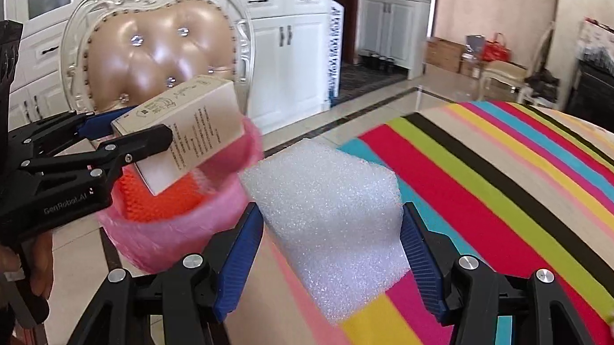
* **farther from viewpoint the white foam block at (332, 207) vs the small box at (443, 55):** small box
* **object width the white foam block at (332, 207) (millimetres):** 57
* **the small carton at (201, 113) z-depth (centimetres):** 18.8
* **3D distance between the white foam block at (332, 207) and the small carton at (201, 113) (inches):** 5.3
